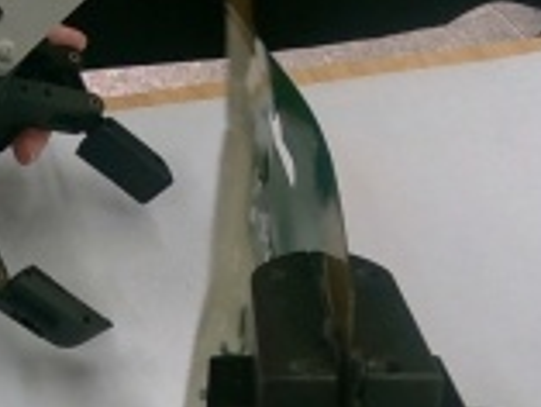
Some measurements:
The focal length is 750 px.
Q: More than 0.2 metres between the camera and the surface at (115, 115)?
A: Yes.
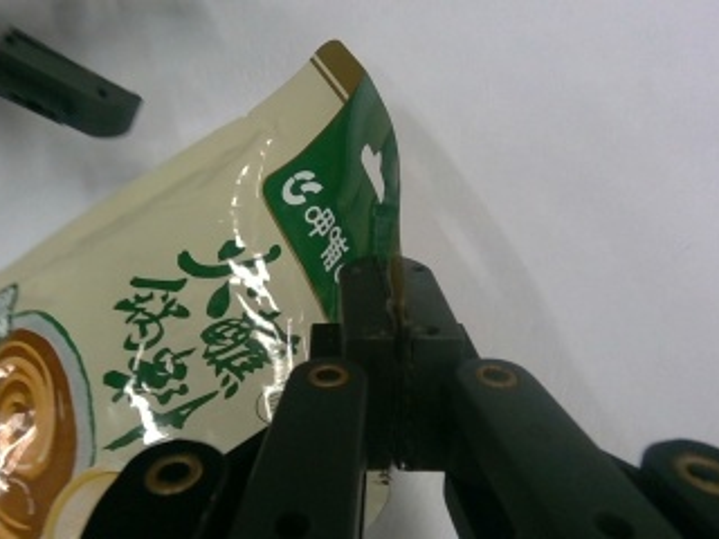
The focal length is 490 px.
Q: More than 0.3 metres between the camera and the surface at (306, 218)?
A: No.
